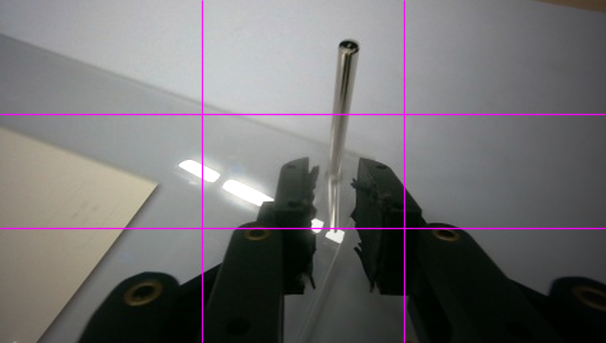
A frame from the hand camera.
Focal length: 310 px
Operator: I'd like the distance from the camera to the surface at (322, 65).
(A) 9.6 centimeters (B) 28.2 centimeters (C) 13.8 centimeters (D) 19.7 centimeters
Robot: D
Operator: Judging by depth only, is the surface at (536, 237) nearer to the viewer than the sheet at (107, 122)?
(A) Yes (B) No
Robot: A
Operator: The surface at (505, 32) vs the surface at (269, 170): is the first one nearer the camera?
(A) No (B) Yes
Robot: A
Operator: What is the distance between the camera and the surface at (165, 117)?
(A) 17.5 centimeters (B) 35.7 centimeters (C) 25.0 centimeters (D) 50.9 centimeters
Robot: A
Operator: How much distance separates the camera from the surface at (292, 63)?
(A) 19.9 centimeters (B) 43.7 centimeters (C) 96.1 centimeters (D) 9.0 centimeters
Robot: A
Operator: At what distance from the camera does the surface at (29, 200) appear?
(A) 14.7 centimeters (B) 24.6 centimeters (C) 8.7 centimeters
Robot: A
